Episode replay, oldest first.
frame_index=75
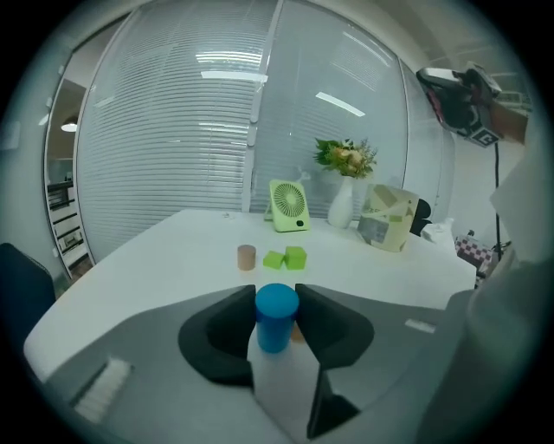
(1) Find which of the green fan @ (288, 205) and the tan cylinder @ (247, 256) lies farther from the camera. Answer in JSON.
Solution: {"value": "green fan"}
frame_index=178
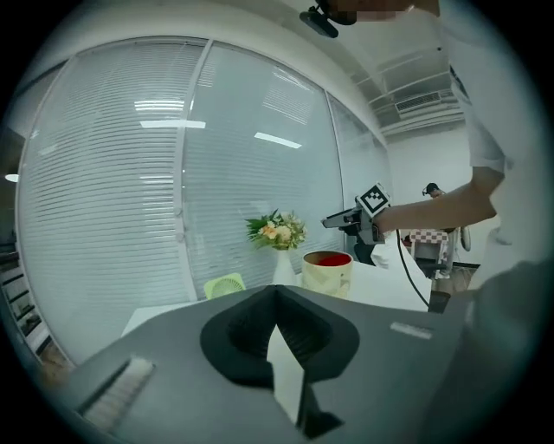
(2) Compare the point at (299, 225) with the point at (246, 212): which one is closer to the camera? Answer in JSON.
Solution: {"value": "point at (299, 225)"}
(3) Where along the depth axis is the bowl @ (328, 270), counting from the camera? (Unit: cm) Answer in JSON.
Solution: {"value_cm": 34.8}
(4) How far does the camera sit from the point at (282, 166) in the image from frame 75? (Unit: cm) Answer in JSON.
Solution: {"value_cm": 51.7}
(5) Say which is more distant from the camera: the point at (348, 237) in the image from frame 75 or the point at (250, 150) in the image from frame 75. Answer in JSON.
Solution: {"value": "point at (250, 150) in the image from frame 75"}
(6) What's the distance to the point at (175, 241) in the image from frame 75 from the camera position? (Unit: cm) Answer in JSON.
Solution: {"value_cm": 24.1}
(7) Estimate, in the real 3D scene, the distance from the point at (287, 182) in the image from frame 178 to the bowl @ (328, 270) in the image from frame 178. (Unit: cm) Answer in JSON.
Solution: {"value_cm": 48.9}
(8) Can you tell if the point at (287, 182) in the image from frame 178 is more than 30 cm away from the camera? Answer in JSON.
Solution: {"value": true}
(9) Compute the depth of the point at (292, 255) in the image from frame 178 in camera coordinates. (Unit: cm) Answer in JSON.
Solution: {"value_cm": 71.1}
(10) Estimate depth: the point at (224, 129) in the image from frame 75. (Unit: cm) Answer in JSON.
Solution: {"value_cm": 41.7}
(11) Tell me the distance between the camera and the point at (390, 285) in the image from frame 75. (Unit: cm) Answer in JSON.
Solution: {"value_cm": 17.4}
